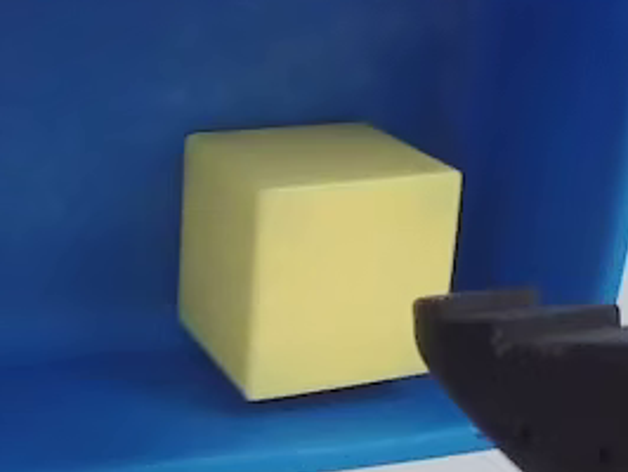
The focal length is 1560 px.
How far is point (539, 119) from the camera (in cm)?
27.5
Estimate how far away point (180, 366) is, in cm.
26.8
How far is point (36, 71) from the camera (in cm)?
25.2
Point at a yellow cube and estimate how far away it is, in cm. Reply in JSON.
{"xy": [317, 227], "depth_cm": 23.9}
